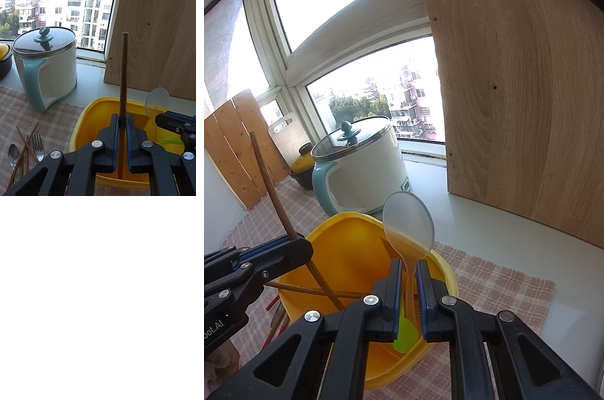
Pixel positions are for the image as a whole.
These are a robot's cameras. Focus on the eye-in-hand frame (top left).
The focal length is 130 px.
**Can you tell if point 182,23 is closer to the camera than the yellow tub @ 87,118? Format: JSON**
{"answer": false}

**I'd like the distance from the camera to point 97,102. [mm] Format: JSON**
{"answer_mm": 182}

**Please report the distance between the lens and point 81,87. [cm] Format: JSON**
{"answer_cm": 40.0}

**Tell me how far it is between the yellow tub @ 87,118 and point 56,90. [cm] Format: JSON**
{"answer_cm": 17.4}

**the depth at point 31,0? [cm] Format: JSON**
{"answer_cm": 38.6}

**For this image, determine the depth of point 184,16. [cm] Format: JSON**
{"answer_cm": 24.7}

